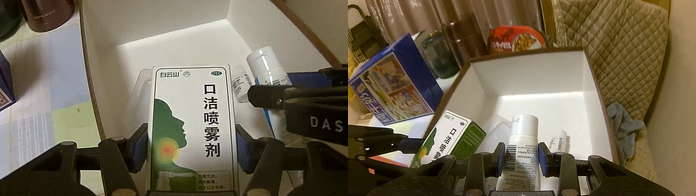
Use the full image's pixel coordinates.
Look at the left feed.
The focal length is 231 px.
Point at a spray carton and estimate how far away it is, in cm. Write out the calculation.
Location: (194, 127)
Opposite edges: (148, 130), (235, 128)
Span in pixels = sqrt((235 - 148)^2 + (130 - 128)^2) = 87 px
True span ≈ 5.1 cm
Distance from the camera = focal length * true span / span in pixels = 231 * 5.1 / 87 = 13.5 cm
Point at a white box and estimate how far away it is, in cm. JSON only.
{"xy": [167, 12], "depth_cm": 34.9}
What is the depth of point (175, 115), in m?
0.135
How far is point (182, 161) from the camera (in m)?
0.121
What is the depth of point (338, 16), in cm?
60.5
